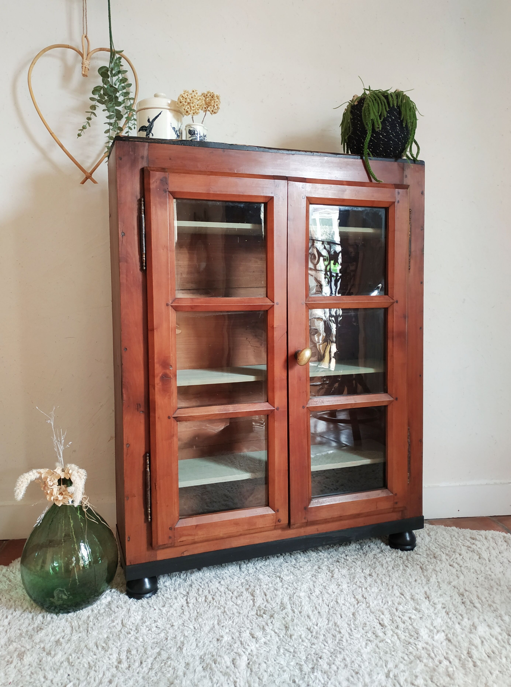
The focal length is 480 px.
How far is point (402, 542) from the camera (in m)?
1.464
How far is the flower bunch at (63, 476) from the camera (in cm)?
119.9
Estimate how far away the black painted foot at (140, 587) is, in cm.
134.0
